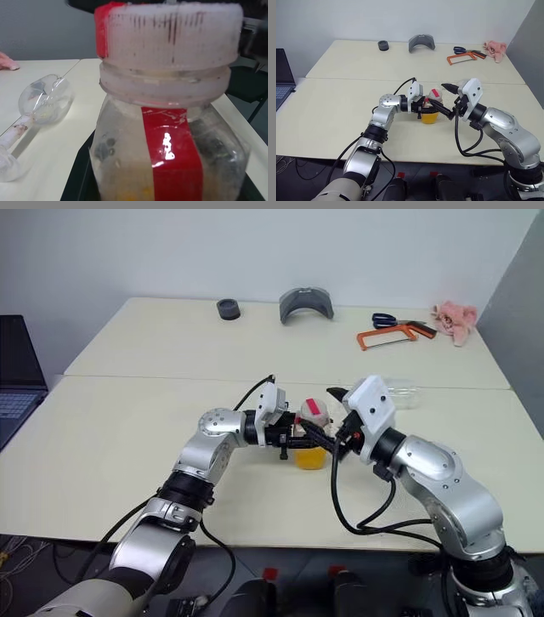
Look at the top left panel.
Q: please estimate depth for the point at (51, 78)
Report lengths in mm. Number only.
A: 305
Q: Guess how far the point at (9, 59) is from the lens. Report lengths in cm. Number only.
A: 58.2
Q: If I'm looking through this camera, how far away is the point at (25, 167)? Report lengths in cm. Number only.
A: 21.1
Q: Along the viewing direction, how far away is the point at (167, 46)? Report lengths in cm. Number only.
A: 6.4
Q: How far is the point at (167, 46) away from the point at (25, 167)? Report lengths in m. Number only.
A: 0.238
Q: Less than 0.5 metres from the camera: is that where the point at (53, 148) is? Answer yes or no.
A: yes
